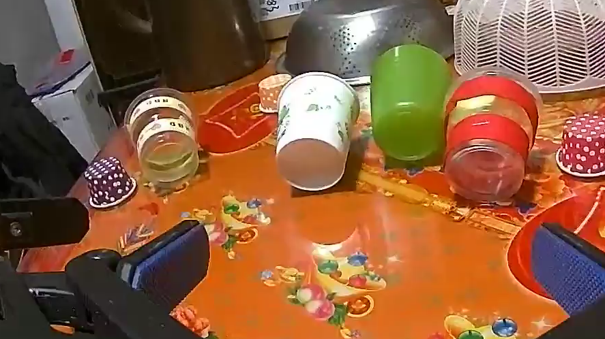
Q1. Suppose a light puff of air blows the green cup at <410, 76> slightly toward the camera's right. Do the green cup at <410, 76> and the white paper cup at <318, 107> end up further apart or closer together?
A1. further apart

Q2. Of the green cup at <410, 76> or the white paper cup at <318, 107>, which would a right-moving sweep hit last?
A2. the green cup

